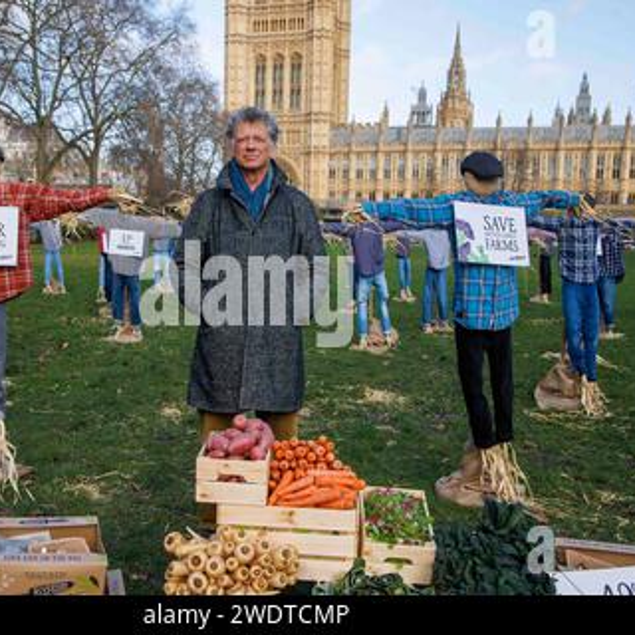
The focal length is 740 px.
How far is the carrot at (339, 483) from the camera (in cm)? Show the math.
Edges: (316, 479), (364, 484)
Physical span ≈ 26.6 cm
Span in the image = √((364 − 316)² + (484 − 479)²) = 48 px
Distance = focal length × physical span / span in the image = 740 × 26.6 / 48 = 410.1 cm
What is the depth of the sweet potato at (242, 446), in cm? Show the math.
Edges: (229, 444), (254, 444)
Physical span ≈ 14.1 cm
Span in the image = 254 − 229 = 25 px
Distance = focal length × physical span / span in the image = 740 × 14.1 / 25 = 417.4 cm
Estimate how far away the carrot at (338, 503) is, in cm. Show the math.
Edges: (319, 504), (356, 504)
Physical span ≈ 19.7 cm
Span in the image = 356 − 319 = 37 px
Distance = focal length × physical span / span in the image = 740 × 19.7 / 37 = 394.0 cm
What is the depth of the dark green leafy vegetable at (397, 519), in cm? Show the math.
Edges: (363, 517), (431, 517)
Physical span ≈ 37.5 cm
Span in the image = 431 − 363 = 68 px
Distance = focal length × physical span / span in the image = 740 × 37.5 / 68 = 408.1 cm
